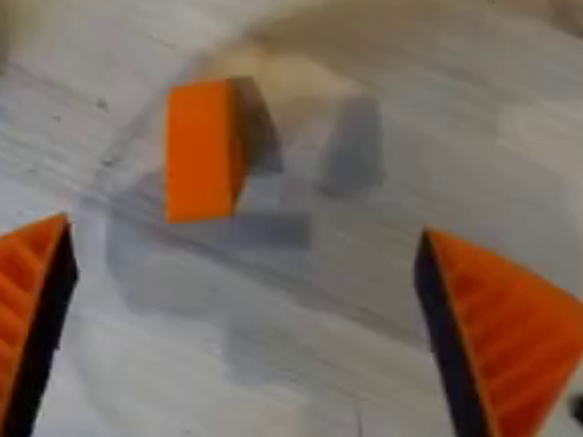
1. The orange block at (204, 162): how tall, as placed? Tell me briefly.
It stands 8.7 centimeters high.
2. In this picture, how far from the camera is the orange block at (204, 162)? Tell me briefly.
It's about 22.6 centimeters away.
